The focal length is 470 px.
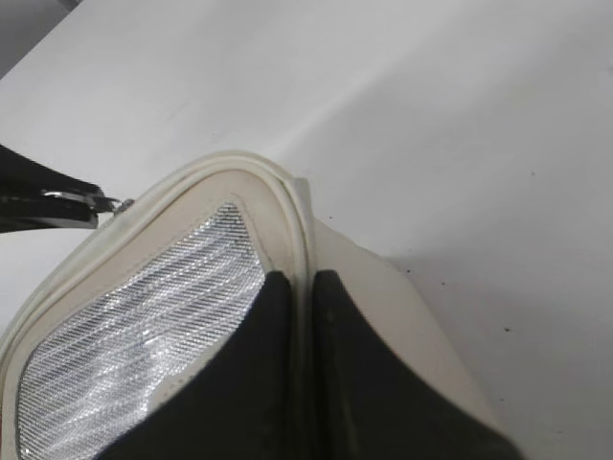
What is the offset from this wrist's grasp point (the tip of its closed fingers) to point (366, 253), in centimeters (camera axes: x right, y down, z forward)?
(3.1, -0.5, 11.8)

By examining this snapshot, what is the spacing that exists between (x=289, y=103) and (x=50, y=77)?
0.328m

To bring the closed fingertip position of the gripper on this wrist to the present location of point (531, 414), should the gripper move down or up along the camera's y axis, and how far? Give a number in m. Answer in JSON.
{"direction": "down", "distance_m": 0.052}

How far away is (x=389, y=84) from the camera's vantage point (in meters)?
0.269

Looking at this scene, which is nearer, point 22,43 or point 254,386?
point 254,386

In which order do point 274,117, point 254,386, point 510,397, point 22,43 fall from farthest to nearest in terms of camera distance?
1. point 22,43
2. point 274,117
3. point 510,397
4. point 254,386

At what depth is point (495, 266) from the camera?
20.6 cm

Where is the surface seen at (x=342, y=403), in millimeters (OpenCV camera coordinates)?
(5, 27, 67)

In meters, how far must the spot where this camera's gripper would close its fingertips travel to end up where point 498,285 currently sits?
0.117

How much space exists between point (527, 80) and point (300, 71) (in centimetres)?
14.0

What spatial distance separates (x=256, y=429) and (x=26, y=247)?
1.377 ft

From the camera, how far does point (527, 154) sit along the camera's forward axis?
8.50 inches

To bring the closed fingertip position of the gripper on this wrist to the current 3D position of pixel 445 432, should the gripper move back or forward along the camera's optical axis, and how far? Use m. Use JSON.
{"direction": "back", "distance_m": 0.062}

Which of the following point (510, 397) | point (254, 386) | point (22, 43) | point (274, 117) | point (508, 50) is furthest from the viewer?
point (22, 43)

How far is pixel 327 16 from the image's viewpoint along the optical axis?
1.027 feet

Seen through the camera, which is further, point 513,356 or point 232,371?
point 513,356

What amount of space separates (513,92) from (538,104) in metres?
0.014

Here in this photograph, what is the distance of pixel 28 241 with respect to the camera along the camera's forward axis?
0.409m

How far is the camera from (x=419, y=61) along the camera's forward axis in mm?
264

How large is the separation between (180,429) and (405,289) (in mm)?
173

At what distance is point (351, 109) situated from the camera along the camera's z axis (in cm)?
27.7

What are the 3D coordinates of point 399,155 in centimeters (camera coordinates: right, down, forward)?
(4.8, -3.0, 25.0)

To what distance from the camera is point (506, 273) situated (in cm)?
20.3

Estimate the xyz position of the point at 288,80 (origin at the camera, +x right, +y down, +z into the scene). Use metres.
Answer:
(-0.013, -0.088, 0.312)

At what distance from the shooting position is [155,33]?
16.41 inches
